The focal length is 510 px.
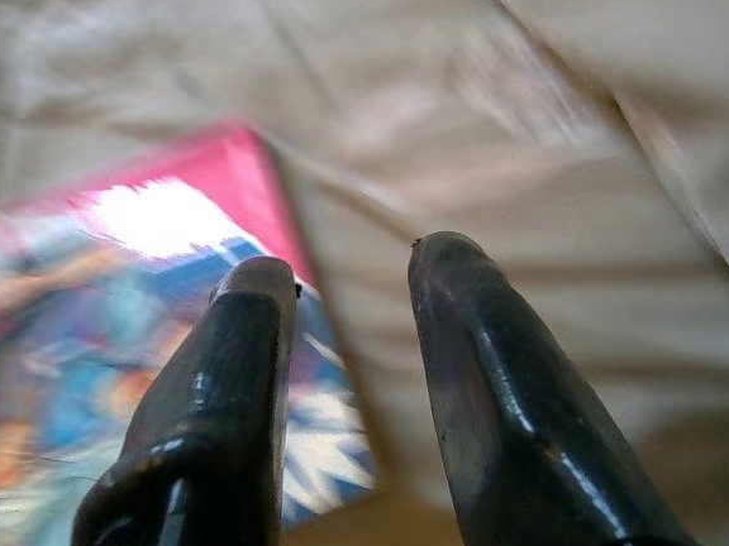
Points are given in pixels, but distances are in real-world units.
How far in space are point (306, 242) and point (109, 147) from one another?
0.343 feet

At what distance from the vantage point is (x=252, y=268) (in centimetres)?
9.4

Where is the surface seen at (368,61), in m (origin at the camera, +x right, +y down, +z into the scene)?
(0.001, -0.088, 0.209)

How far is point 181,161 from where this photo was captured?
19.5cm

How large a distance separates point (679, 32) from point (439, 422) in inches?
4.92

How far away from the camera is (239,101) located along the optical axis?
212 millimetres

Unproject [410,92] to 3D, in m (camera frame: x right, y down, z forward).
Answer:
(0.017, -0.070, 0.197)

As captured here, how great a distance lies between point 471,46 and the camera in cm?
19.8

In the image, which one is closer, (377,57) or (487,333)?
(487,333)

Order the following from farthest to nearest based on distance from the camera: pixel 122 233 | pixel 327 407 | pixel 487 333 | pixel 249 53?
pixel 249 53 → pixel 122 233 → pixel 327 407 → pixel 487 333

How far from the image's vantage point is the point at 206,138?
201 mm

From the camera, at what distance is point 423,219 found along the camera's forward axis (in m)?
0.17

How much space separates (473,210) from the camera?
0.563ft

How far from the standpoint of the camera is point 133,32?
0.802ft

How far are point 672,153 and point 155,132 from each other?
191 mm

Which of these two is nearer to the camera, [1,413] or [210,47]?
[1,413]

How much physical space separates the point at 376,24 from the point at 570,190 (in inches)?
4.44

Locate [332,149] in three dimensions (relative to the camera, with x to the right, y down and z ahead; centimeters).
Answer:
(-1.3, -4.7, 19.4)

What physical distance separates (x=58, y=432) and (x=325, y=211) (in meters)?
0.11

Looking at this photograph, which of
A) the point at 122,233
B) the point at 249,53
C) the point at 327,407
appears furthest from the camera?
the point at 249,53

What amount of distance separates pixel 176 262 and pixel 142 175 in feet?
0.15

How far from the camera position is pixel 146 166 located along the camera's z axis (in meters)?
0.20
